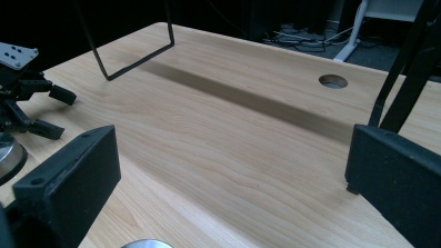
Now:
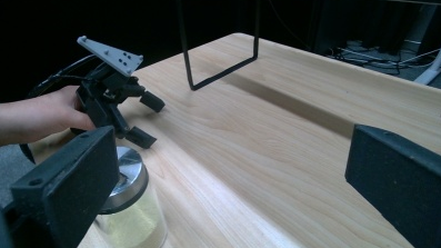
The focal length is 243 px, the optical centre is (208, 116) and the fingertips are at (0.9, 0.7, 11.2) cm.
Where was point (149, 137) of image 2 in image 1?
[55, 127]
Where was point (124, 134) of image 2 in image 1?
[26, 127]
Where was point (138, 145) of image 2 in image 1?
[44, 136]
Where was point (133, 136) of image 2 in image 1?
[36, 128]
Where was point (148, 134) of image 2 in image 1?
[54, 125]
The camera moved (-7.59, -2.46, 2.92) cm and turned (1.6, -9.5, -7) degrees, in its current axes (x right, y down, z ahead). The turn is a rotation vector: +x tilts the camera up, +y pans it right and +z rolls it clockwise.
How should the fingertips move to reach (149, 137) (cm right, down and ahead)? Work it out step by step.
Same point in image 1: (55, 127)
Lens distortion: small
Corrected for the turn = (55, 127) rotated by (-1.6, 9.5, 7) degrees = (106, 118)
Shift in x = 106 − 149 = -43 px
Pixels from centre = 106 − 208 = -102 px
Depth = (focal length × move right − pixels from centre × move ahead) ÷ shift = (243 × (-7.59) − (-102) × 2.92) ÷ (-43) = (-1844.37 − (-297.84)) ÷ (-43) = -1546.53 ÷ (-43) = 36.0 cm
Right of the camera = (x − centre x) × depth ÷ focal length = (149 − 208) × 36.0 ÷ 243 = -8.7 cm
Down from the camera = (y − centre y) × depth ÷ focal length = (137 − 116) × 36.0 ÷ 243 = 3.1 cm
Offset = (right, down, depth) − fingertips = (-8.7, 3.1, 36.0) − (0.9, 0.7, 11.2) = (-9.6, 2.4, 24.8) cm
Between the fingers? no
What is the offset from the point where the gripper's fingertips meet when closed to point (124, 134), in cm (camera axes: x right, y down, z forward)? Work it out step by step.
Same point in image 1: (26, 127)
Lens distortion: small
Corrected for the turn = (26, 127) rotated by (-1.6, 9.5, 7) degrees = (82, 115)
Shift in x = 82 − 124 = -42 px
Pixels from centre = 82 − 208 = -126 px
Depth = (focal length × move right − pixels from centre × move ahead) ÷ shift = (243 × (-7.59) − (-126) × 2.92) ÷ (-42) = (-1844.37 − (-367.92)) ÷ (-42) = -1476.45 ÷ (-42) = 35.2 cm
Right of the camera = (x − centre x) × depth ÷ focal length = (124 − 208) × 35.2 ÷ 243 = -12.2 cm
Down from the camera = (y − centre y) × depth ÷ focal length = (134 − 116) × 35.2 ÷ 243 = 2.6 cm
Offset = (right, down, depth) − fingertips = (-12.2, 2.6, 35.2) − (0.9, 0.7, 11.2) = (-13.1, 1.9, 24.0) cm
Between the fingers? no
